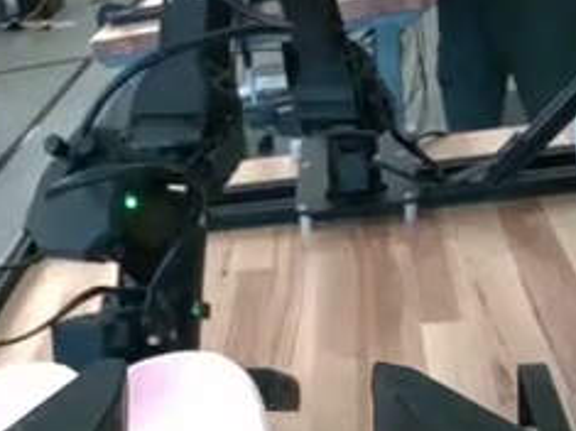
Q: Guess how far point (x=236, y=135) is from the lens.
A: about 0.487m
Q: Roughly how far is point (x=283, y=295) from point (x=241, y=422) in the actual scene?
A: about 0.411m
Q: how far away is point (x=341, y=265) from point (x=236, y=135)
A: about 0.316m
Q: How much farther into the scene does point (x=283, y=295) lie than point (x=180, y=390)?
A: about 0.387m
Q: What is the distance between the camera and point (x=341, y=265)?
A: about 0.777m
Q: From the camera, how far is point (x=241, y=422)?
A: about 0.336m
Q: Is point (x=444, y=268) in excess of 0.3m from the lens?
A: yep
